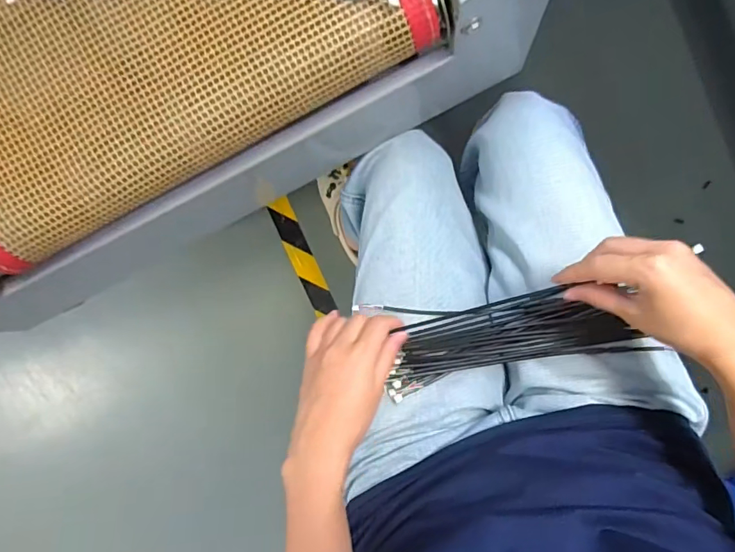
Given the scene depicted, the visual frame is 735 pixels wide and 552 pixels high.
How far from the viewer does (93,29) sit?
1.336ft

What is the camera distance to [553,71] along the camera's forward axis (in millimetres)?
965

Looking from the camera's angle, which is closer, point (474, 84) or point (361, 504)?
point (361, 504)

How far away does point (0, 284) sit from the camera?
18.00 inches

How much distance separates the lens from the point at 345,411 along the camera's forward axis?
0.345m

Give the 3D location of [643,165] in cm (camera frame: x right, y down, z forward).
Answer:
(53.7, -20.9, 91.4)

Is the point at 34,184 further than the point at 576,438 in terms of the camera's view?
Yes

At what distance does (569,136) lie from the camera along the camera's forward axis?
1.576ft

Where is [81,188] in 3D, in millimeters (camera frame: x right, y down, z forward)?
(-217, -63, 415)

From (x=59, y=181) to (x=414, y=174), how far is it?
0.297m

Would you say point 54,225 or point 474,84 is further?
point 474,84

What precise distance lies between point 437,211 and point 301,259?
1.695 ft

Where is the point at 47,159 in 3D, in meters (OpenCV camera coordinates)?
(-0.236, -0.083, 0.409)

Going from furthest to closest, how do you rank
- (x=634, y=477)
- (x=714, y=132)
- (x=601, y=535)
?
(x=714, y=132)
(x=634, y=477)
(x=601, y=535)

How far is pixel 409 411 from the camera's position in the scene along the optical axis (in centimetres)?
41.5

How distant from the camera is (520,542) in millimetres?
280

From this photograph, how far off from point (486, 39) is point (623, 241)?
10.96 inches

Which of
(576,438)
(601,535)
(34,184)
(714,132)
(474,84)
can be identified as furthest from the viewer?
(714,132)

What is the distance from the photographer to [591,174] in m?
0.460

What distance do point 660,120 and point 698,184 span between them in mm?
139

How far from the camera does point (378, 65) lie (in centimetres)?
40.2

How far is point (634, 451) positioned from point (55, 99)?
0.511 meters

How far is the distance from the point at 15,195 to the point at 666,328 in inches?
18.75
